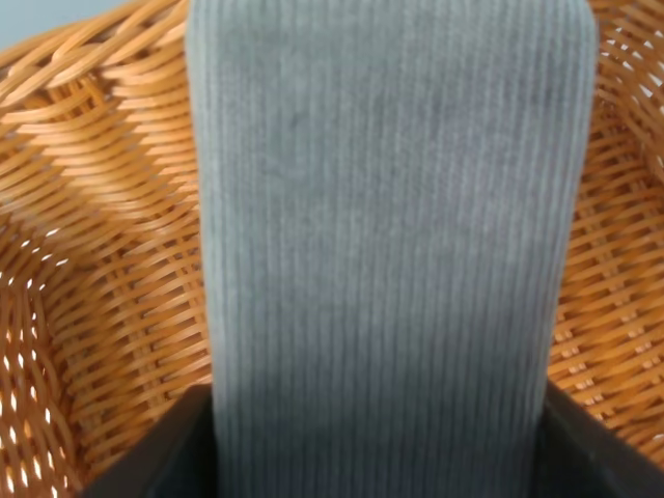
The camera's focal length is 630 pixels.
Q: how far away is pixel (186, 404) from the camera in this shot
(Unit: inches)
A: 4.3
Q: If I drew a straight line from pixel (584, 415) to pixel (186, 404), how long would it be (inches)?
A: 2.6
Q: So how far away from us is pixel (510, 396) in this picture (inches)?
A: 4.1
Q: Could you work out the distance between pixel (19, 34) and pixel (610, 467) (inches)?
A: 9.6
Q: So how far is pixel (505, 385) from pixel (510, 396) (inches)?
A: 0.1
Q: depth of pixel (610, 467)
(Unit: inches)
A: 3.4
Q: Determine whether pixel (19, 34) is positioned farther from the camera than pixel (505, 385).
A: yep
